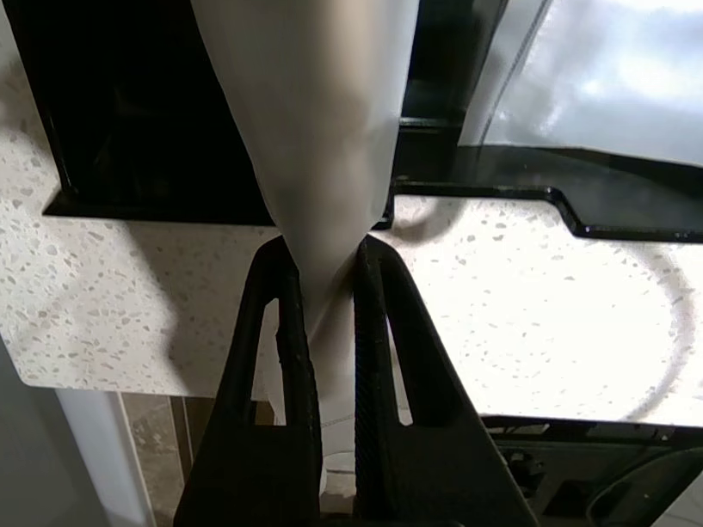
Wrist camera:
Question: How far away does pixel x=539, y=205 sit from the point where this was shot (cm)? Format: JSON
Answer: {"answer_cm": 19.6}

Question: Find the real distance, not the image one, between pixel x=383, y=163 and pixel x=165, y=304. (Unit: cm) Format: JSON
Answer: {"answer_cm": 13.9}

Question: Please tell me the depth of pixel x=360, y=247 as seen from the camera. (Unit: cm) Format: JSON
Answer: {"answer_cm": 12.1}

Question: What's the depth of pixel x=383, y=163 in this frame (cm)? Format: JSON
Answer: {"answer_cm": 11.2}

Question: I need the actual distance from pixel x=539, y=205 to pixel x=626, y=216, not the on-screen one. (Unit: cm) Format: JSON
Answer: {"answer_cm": 5.5}

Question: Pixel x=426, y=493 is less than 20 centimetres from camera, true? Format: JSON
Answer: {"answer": true}

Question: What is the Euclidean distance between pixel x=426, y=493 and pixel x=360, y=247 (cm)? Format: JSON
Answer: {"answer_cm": 5.8}

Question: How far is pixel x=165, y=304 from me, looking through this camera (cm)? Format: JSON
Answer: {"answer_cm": 21.8}

